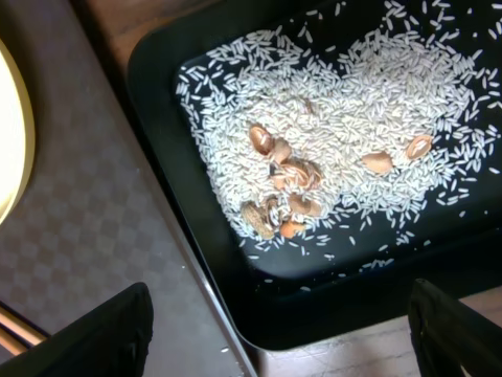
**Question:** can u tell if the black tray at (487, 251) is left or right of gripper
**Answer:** Right

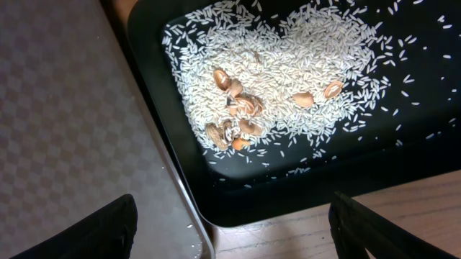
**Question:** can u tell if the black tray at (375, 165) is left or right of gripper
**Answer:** Right

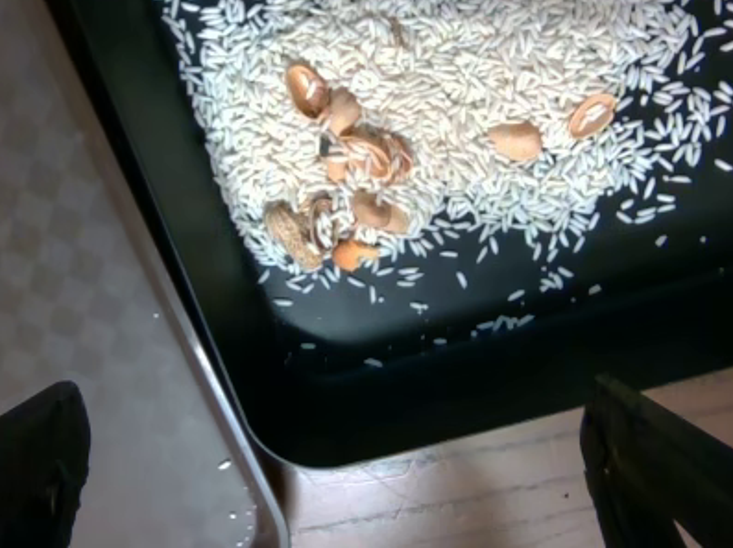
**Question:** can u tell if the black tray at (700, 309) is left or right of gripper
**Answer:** Right

